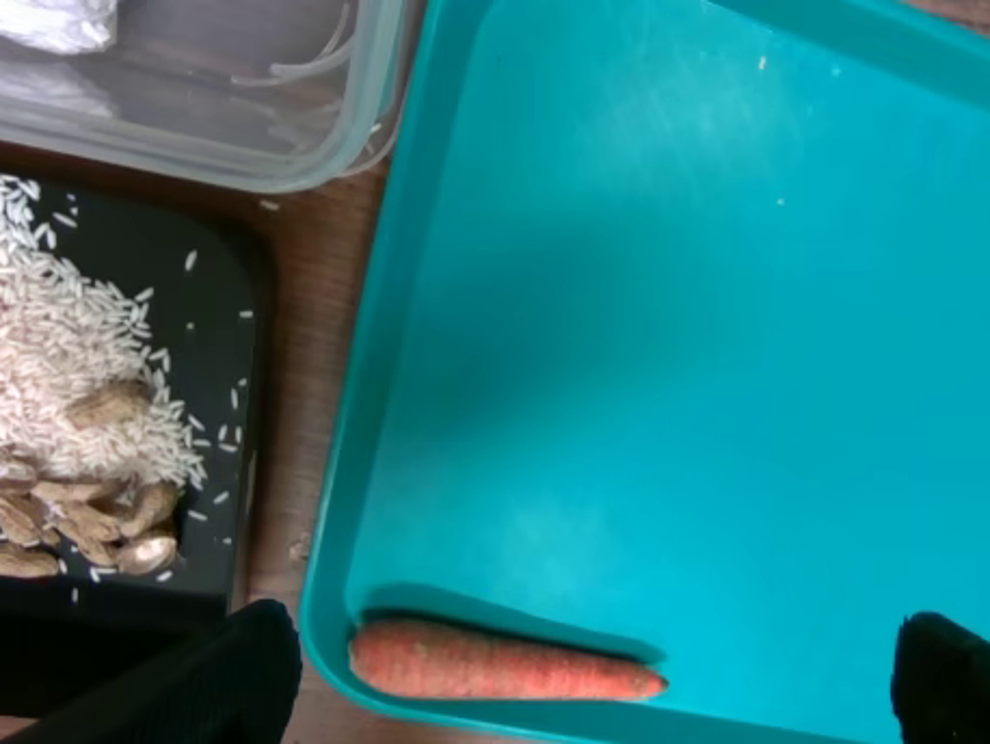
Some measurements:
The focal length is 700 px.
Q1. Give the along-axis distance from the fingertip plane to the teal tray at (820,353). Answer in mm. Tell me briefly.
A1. 171mm more.

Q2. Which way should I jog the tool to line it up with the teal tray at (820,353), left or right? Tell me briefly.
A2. The teal tray at (820,353)? right.

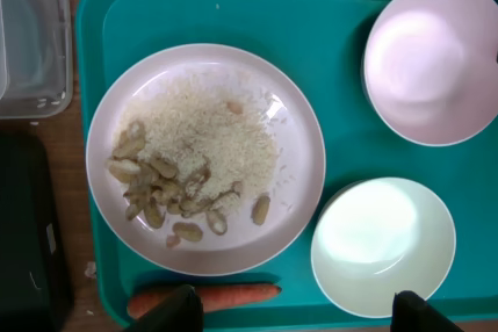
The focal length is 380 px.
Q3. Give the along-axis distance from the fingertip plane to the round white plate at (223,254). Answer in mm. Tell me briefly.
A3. 190mm more.

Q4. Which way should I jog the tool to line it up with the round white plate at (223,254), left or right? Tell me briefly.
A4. The round white plate at (223,254)? left.

